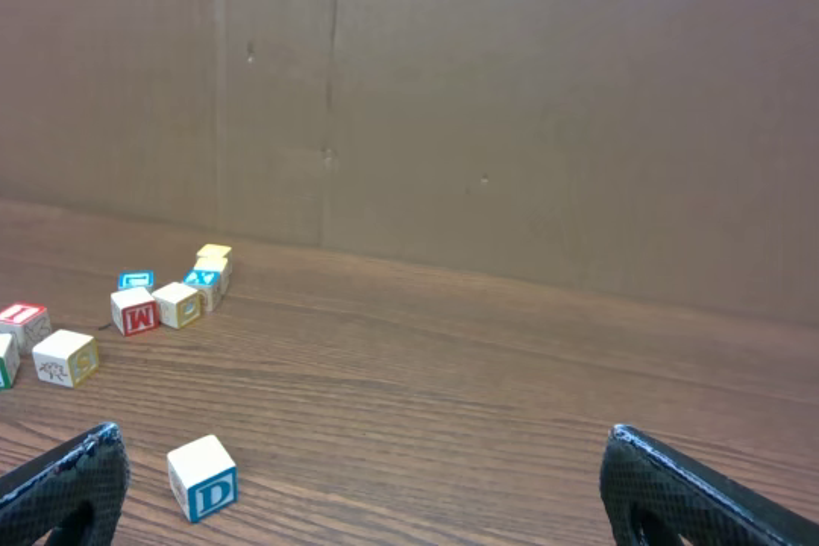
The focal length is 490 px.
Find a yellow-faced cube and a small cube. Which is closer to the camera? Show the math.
Yellow-faced cube: at (178, 298), depth ≈ 44.4 cm
Small cube: at (202, 467), depth ≈ 27.8 cm
Comparison: 27.8 < 44.4
Closer to the camera: small cube
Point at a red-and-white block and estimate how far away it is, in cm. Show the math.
Position in the image: (134, 304)
Endpoints: (129, 289), (139, 331)
Size in pixels = sqrt((139 - 129)^2 + (331 - 289)^2) = 43 px
True size ≈ 4.0 cm
Distance = focal length * true size / size in pixels = 490 * 4.0 / 43 = 45.6 cm
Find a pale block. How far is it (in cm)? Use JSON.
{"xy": [20, 320], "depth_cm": 39.1}
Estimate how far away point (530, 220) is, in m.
0.579
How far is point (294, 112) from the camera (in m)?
0.589
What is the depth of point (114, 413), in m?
0.351
